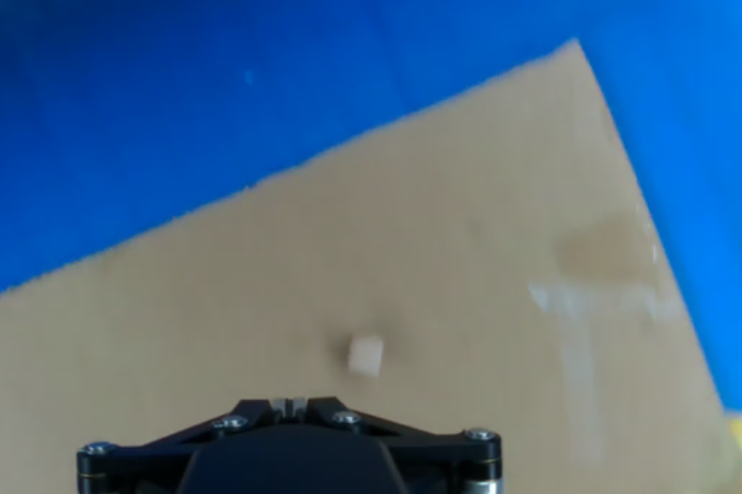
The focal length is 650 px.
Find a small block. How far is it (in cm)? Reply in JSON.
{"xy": [365, 352], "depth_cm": 43.1}
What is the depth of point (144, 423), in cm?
43.6
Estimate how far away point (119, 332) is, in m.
0.438
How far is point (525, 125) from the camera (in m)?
0.432
